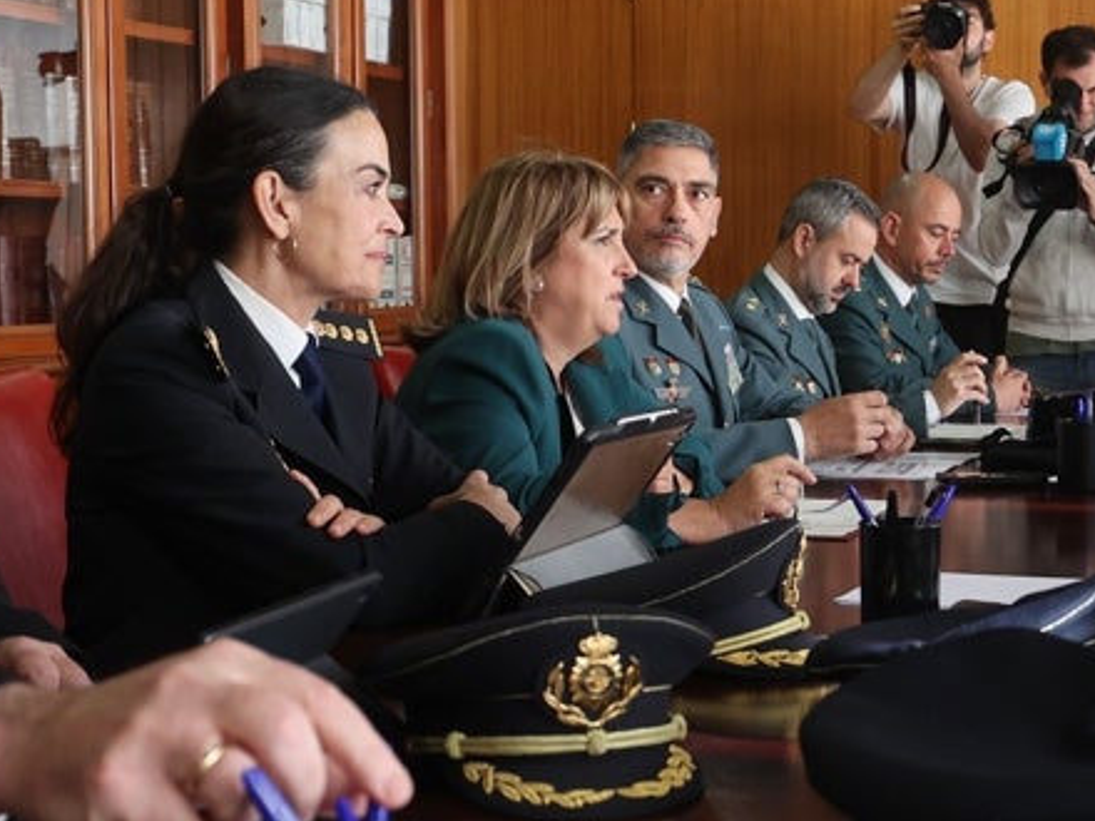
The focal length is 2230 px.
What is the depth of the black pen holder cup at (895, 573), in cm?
204.1
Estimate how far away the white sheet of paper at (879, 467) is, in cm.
390.8
